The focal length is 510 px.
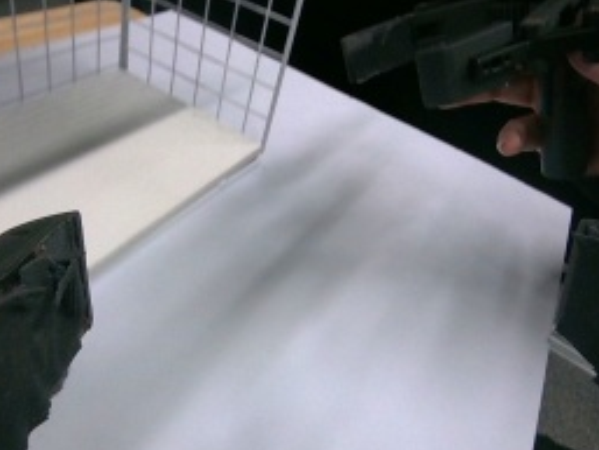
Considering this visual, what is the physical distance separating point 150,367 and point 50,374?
18.3 centimetres

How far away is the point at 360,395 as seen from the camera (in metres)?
0.276

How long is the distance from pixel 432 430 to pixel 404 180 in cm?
23.8

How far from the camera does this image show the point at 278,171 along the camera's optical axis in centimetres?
41.3

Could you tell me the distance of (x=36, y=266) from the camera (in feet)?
0.249

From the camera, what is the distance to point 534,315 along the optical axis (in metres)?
0.364

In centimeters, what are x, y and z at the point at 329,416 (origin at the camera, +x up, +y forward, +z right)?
(-9.8, 26.1, 1.5)

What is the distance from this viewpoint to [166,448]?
225 mm

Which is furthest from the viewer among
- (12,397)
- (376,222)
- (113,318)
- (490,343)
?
(376,222)

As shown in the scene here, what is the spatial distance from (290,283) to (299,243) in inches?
1.55

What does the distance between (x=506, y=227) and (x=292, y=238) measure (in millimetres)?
203

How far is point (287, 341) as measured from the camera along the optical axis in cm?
28.9

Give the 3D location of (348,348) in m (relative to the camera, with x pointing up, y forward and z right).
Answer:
(-0.072, 0.297, 0.028)

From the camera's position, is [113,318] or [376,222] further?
[376,222]

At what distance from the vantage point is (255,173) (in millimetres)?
402

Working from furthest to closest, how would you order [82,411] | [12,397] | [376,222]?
[376,222] > [82,411] > [12,397]

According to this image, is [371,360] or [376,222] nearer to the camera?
[371,360]

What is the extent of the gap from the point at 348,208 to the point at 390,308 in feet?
0.326

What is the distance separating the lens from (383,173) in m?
0.456

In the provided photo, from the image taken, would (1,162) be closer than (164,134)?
Yes

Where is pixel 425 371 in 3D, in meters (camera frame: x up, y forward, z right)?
(-0.086, 0.300, 0.073)

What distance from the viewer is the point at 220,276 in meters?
0.311

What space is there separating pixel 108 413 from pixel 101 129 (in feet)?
0.712
